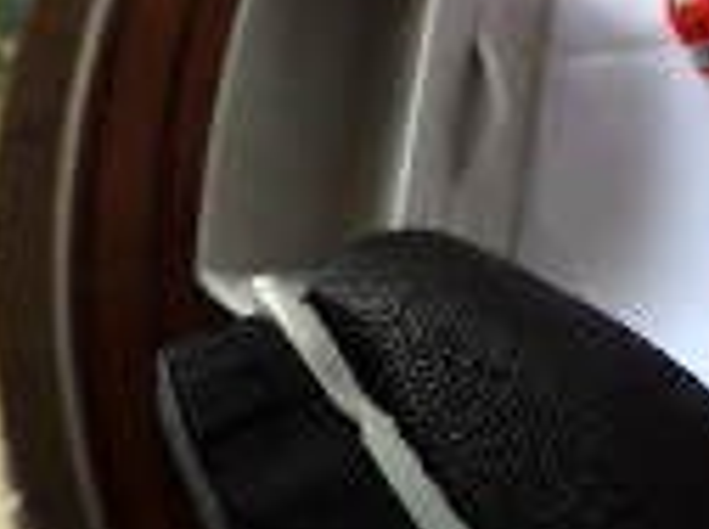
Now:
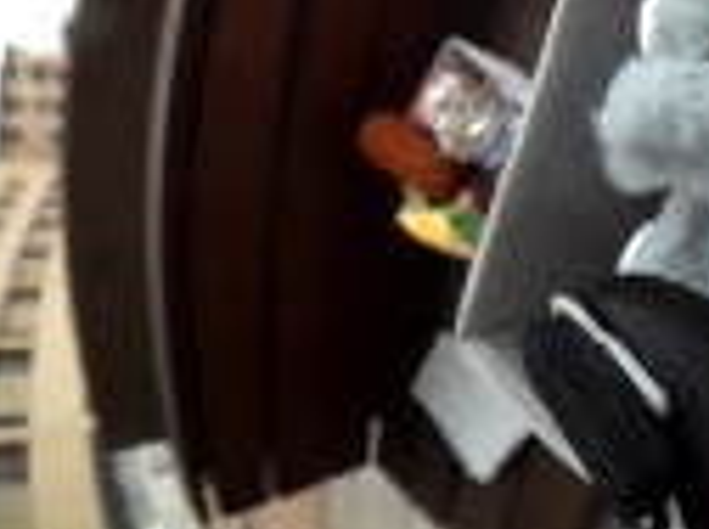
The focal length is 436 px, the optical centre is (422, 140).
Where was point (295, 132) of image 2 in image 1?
[168, 236]
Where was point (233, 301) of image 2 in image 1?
[131, 386]
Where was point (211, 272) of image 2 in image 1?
[109, 360]
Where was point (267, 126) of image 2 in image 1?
[145, 232]
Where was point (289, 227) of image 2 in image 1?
[172, 318]
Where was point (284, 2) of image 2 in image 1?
[151, 133]
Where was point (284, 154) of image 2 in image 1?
[161, 255]
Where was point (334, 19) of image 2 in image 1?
[192, 143]
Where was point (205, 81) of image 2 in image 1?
[93, 198]
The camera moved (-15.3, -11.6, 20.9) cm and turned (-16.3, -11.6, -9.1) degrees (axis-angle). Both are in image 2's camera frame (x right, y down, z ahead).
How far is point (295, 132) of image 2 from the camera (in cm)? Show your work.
In image 1: (168, 236)
Lens distortion: too large to triangulate
Estimated depth ≈ 79.0 cm
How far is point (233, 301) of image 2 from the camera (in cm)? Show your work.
In image 1: (131, 386)
Lens distortion: too large to triangulate
Estimated depth ≈ 78.1 cm
